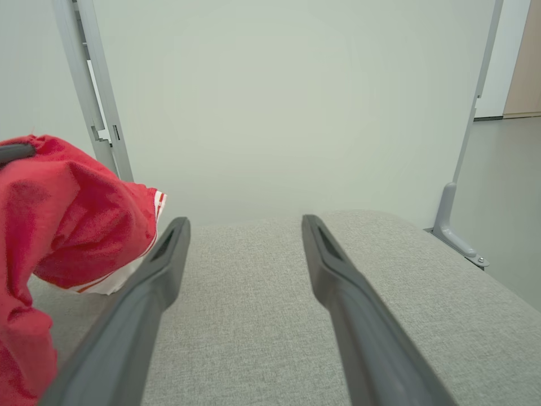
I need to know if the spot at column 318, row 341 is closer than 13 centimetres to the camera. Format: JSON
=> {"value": false}
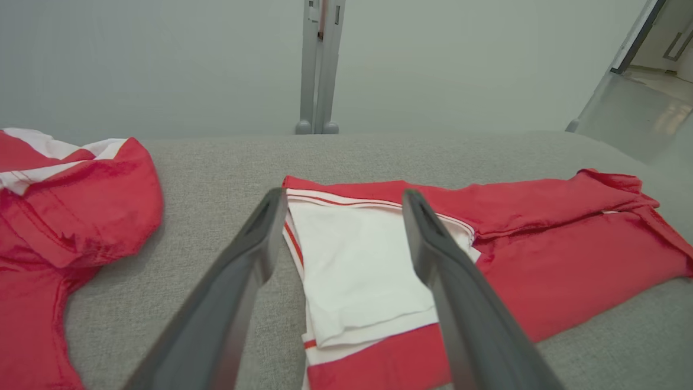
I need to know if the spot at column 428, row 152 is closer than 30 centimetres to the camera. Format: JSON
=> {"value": false}
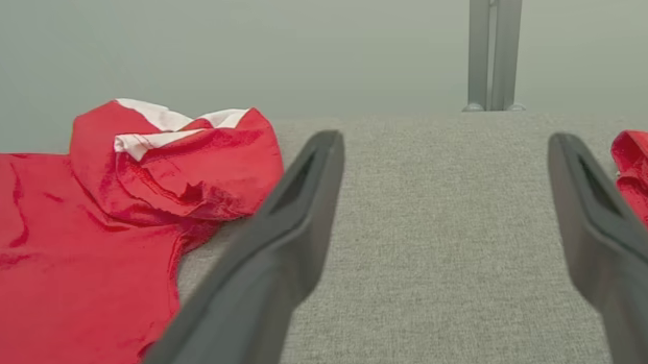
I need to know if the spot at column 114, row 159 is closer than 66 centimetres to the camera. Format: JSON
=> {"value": true}
